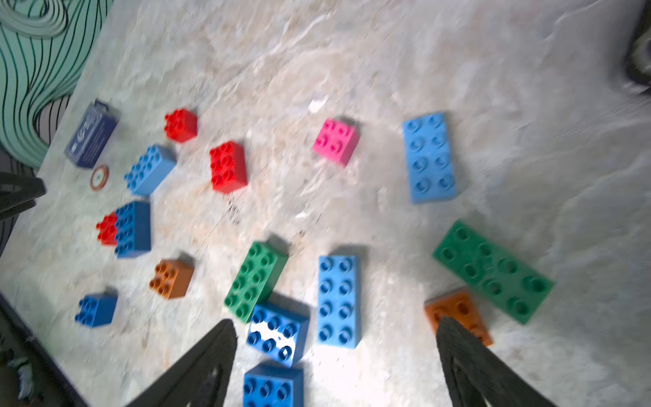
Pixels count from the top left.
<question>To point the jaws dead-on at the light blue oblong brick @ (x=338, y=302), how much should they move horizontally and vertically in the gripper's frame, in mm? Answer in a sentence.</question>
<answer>It's 6 mm right and 60 mm down.</answer>
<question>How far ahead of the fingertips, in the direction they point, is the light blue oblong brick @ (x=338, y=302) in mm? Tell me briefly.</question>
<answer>67 mm in the pointing direction.</answer>
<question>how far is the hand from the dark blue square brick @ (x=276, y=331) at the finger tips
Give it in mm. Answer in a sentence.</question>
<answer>Distance is 121 mm.</answer>
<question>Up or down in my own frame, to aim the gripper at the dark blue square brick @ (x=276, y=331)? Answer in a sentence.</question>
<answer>You'd move down.</answer>
